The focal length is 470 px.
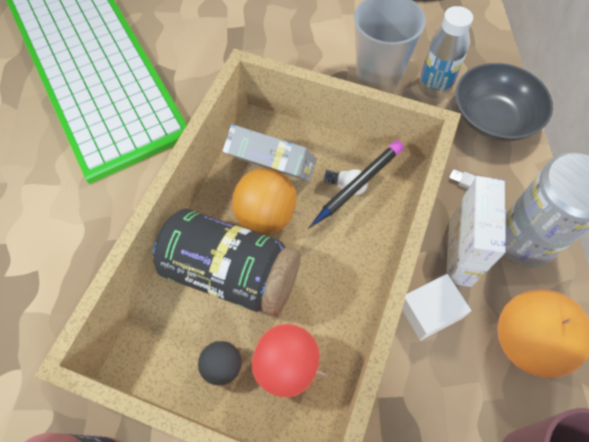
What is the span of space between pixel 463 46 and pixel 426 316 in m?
0.30

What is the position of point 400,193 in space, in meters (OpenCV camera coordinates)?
(0.121, -0.031, 0.526)

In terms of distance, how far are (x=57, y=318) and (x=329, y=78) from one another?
377 millimetres

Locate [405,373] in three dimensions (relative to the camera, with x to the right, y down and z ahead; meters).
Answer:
(0.107, 0.146, 0.441)

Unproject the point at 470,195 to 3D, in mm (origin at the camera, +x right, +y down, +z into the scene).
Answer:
(167, -24, 439)

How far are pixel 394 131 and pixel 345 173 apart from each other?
0.08 meters

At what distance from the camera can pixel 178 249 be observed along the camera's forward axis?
1.407 ft

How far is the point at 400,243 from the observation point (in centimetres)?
49.8

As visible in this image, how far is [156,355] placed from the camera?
45.4 centimetres

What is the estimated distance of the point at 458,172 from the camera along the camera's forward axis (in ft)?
1.75

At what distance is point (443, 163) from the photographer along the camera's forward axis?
17.99 inches

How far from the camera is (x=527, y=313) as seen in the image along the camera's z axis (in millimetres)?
399

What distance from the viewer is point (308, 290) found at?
1.568ft

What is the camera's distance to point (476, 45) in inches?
24.73

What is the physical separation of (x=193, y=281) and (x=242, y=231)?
0.213 ft

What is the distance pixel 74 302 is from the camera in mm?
484
